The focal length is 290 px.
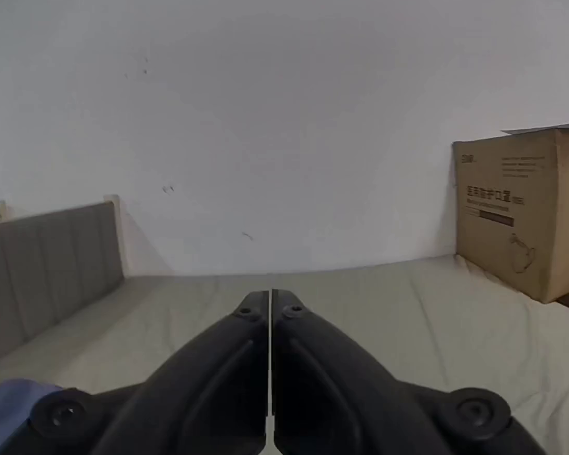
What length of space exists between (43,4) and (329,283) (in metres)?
2.186

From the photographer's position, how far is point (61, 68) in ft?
3.545

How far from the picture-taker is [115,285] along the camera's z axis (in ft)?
3.653

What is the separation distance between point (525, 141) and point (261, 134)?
96.3 cm

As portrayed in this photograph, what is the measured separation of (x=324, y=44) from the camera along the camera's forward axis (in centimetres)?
105.4

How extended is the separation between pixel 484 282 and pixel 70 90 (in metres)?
1.983

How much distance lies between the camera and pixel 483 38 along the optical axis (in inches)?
39.69

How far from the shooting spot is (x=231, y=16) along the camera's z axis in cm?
103.4

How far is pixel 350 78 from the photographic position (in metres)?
1.083

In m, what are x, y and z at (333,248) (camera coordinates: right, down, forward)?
(0.205, 0.092, 1.227)

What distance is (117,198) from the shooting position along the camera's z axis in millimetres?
1190

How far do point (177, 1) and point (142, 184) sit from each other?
2.885 ft

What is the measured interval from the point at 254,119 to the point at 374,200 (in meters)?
0.595

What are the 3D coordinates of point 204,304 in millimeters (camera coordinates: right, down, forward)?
(-261, 264, 953)

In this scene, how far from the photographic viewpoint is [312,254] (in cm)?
123.3

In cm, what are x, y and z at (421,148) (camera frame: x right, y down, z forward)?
(58.6, -31.3, 113.7)

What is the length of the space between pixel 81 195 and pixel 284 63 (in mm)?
1141

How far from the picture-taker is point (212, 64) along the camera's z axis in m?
1.081
